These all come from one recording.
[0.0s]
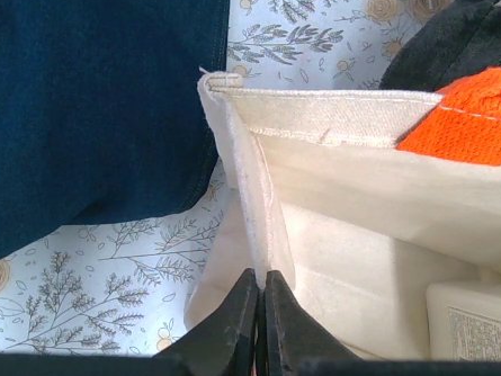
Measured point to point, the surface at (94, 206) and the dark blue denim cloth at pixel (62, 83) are 9.2 centimetres apart.
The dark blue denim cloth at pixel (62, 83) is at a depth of 28.7 centimetres.
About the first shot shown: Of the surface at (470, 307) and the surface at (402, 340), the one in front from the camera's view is the surface at (470, 307).
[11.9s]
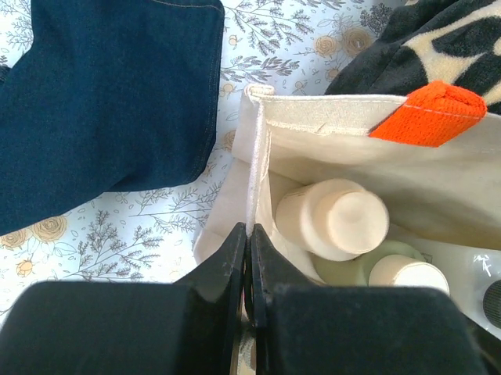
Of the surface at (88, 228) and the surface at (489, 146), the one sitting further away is the surface at (88, 228).
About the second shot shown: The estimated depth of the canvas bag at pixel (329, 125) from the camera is 14.8 centimetres.
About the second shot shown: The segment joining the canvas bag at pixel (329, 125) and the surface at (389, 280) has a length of 14.1 centimetres.
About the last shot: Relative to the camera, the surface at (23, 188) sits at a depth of 28.2 centimetres.
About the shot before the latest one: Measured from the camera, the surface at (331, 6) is 39.3 centimetres away.
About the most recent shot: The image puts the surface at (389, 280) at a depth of 22.5 centimetres.
